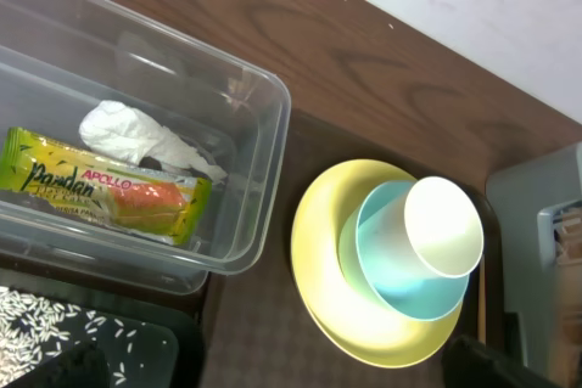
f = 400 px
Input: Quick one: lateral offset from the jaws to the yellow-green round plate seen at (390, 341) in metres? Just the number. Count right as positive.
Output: +0.102
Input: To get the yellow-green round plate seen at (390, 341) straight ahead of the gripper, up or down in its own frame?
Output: down
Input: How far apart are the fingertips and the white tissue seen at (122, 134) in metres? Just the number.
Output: 0.228
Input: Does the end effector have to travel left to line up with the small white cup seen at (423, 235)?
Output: no
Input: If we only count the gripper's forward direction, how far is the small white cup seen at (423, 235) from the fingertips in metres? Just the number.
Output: 0.187
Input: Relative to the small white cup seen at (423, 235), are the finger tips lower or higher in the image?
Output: lower
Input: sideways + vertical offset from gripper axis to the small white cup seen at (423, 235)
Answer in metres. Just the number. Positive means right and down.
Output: [+0.111, +0.067]
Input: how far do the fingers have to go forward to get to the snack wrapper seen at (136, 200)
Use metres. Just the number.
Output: 0.182
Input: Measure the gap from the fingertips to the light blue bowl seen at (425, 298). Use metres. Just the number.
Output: 0.270
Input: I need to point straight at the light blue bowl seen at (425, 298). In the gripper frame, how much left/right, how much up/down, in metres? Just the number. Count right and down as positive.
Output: [+0.128, +0.133]
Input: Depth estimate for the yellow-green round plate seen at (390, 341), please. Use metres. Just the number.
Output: 0.344
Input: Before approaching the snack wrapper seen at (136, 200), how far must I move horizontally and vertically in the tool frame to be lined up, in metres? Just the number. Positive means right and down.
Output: [-0.094, +0.036]
